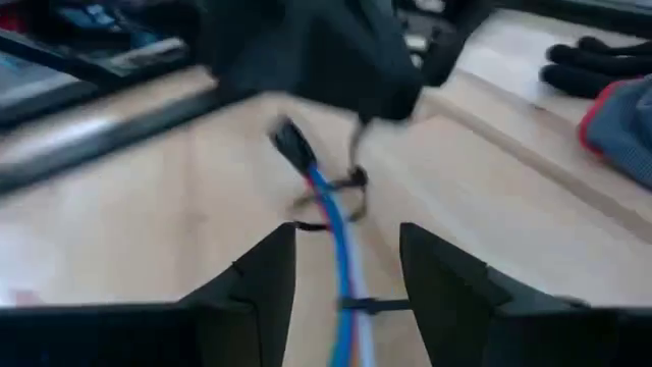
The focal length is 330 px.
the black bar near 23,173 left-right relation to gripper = left
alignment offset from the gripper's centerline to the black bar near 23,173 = left: 30.9 cm / down: 5.0 cm
